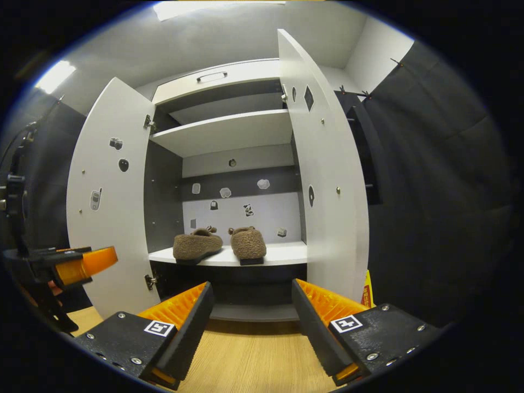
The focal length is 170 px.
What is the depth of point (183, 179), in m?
0.760
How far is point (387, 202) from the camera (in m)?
0.689
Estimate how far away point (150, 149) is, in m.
0.492
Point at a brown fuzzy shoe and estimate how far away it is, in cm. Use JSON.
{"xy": [249, 246], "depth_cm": 37.1}
